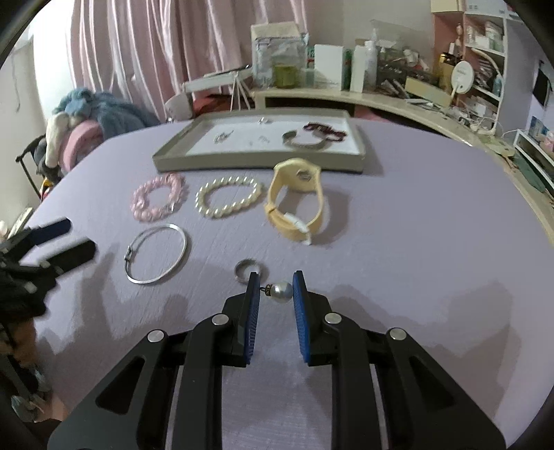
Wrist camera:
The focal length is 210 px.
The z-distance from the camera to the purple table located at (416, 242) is 172 millimetres.
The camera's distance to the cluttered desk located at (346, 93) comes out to 648 millimetres.
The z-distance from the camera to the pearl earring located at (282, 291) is 120 millimetres.
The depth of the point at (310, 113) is 371 millimetres.
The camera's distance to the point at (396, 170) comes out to 257 millimetres.
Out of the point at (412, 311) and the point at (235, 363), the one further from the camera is the point at (412, 311).
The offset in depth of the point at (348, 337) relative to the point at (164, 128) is -394 millimetres.
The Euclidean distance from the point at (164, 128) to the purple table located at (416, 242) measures 576 millimetres.
